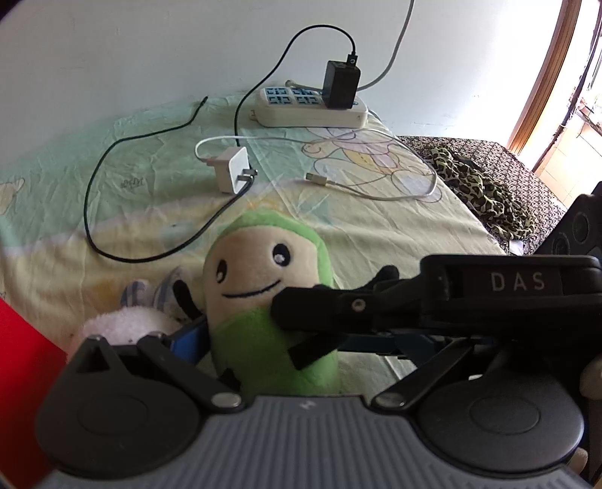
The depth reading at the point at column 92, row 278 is 0.19 metres.
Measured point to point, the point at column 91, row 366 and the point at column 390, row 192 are 0.31 metres apart.
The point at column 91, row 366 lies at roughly 0.07 metres from the camera.
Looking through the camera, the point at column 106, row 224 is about 0.22 metres away.
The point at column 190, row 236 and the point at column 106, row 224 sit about 0.10 metres from each other.
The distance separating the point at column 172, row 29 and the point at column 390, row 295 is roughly 0.48 metres.
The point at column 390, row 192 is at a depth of 0.30 metres.
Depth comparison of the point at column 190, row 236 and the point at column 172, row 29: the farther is the point at column 172, row 29.
